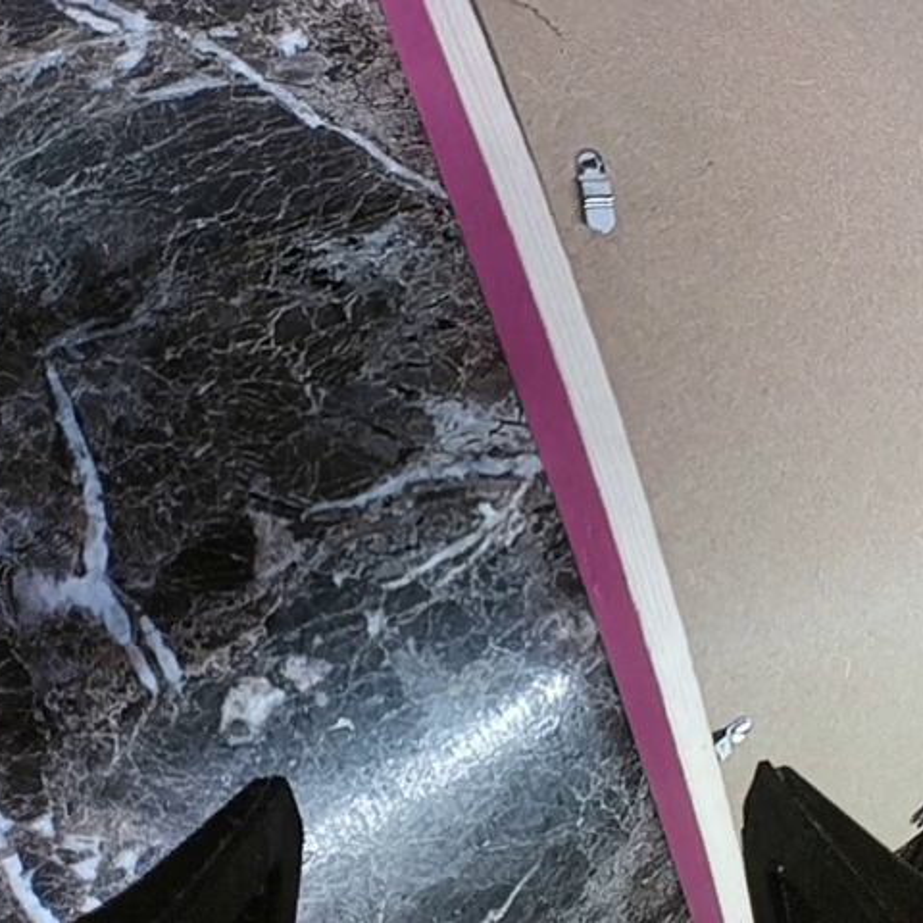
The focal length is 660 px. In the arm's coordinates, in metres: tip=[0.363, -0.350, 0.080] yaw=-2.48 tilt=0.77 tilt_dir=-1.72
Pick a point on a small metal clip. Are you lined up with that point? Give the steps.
Small metal clip: at (591, 168)
Spot straight below the gripper: (367, 715)
Gap right in the image: about 0.053 m
Gap up in the image: about 0.138 m
Image right, in the arm's axes = (cos(yaw), sin(yaw)) = (cos(-2.48), sin(-2.48)) = (-0.789, -0.614)
Image up, in the arm's axes = (-sin(yaw), cos(yaw)) = (0.614, -0.789)
Move = gap right * image right + gap up * image up = 0.053 * (-0.789, -0.614) + 0.138 * (0.614, -0.789) = (0.043, -0.141) m
New position = tip + move = (0.363, -0.350) + (0.043, -0.141) = (0.406, -0.491) m
Distance to move = sqrt(0.043^2 + (-0.141)^2) = 0.147 m
Lined up (within 0.02 m)? 0.147 >= 0.02, so no
